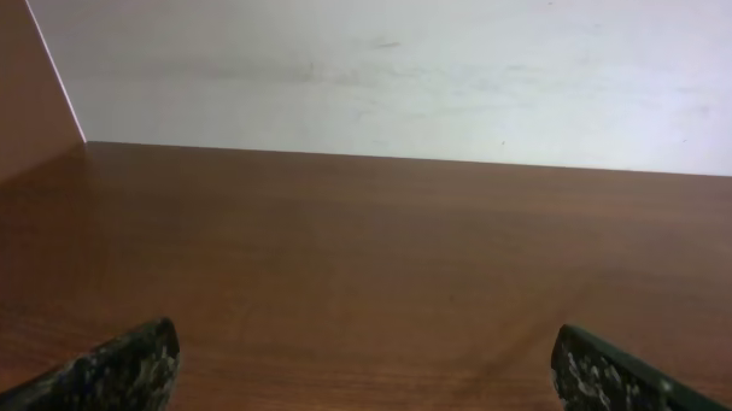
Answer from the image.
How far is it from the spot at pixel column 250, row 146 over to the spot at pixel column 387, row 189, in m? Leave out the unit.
0.263
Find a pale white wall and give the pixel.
column 409, row 58
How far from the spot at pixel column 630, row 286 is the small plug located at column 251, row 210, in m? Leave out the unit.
Can't see any small plug.
